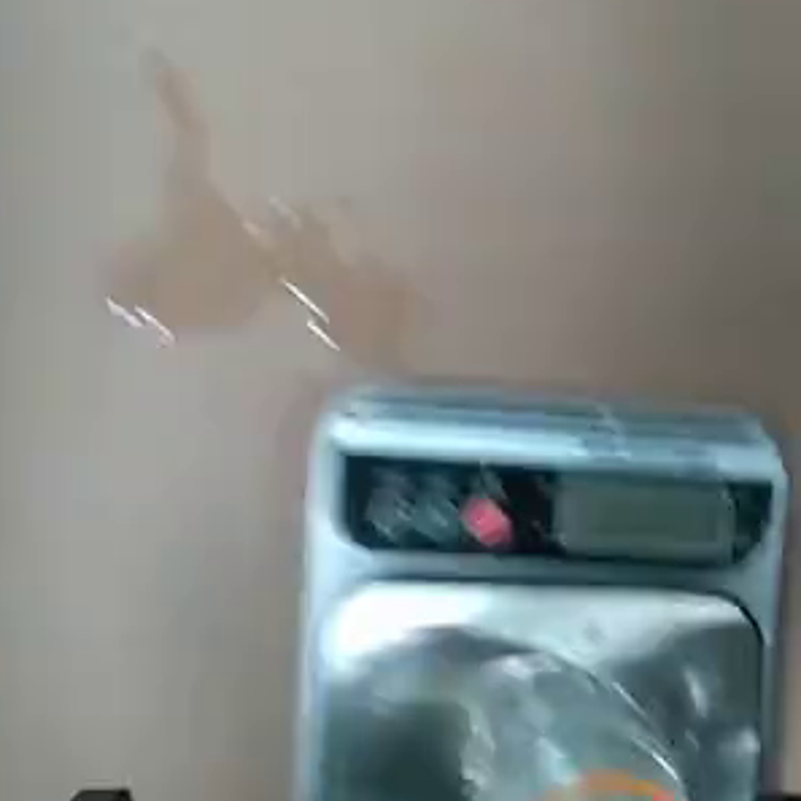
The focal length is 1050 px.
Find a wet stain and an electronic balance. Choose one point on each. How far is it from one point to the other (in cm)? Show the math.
Wet stain: pixel (219, 254), depth ~ 35.1 cm
Electronic balance: pixel (556, 516), depth ~ 33.7 cm
Offset in the image plane ~ 14.2 cm
Depth offset = 35.1 - 33.7 = 1.4 cm
Total distance = sqrt(offset in the image plane**2 + depth offset**2) = sqrt(14.2**2 + 1.4**2) = 14.3 cm
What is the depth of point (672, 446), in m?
0.346
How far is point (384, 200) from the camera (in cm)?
35.4
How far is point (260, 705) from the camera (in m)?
0.356
